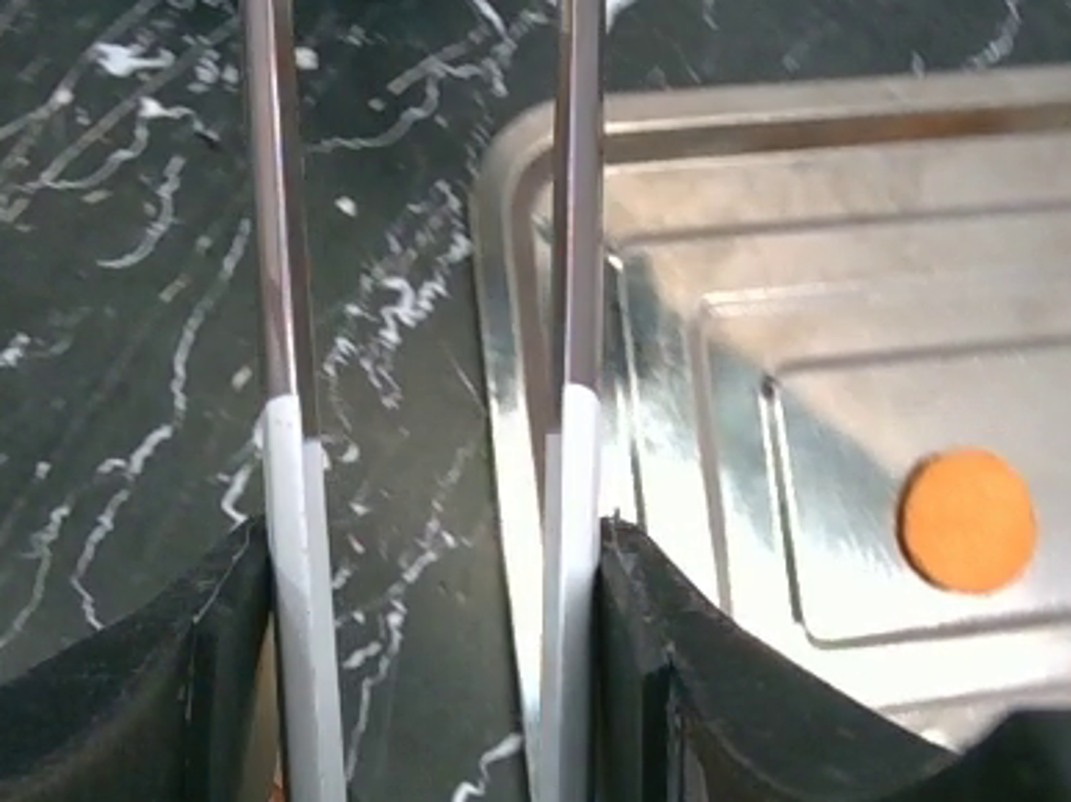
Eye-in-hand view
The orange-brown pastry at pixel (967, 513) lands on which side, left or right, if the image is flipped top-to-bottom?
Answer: right
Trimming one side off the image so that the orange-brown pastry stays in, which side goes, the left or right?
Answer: left
